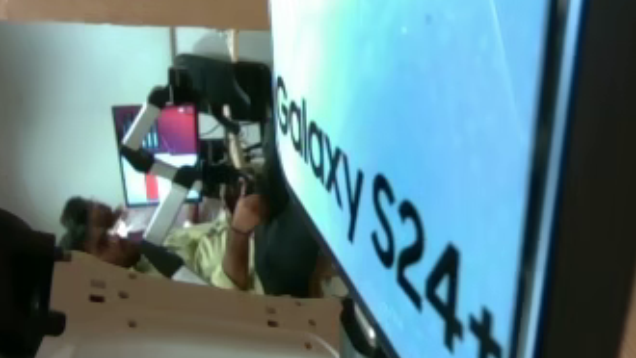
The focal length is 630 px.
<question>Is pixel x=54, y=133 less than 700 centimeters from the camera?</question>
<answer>Yes.</answer>
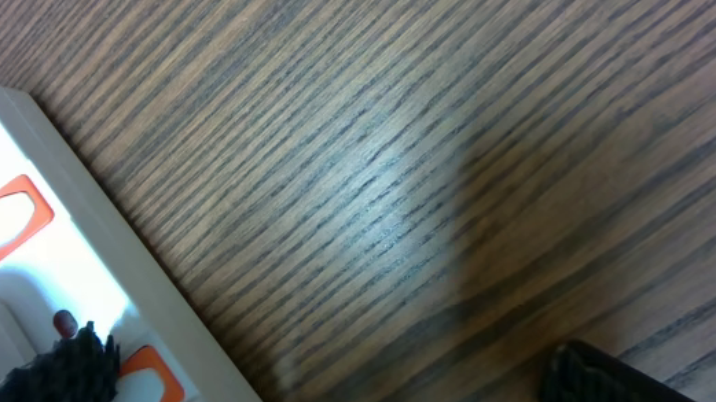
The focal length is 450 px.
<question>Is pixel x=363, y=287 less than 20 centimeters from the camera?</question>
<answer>Yes.</answer>
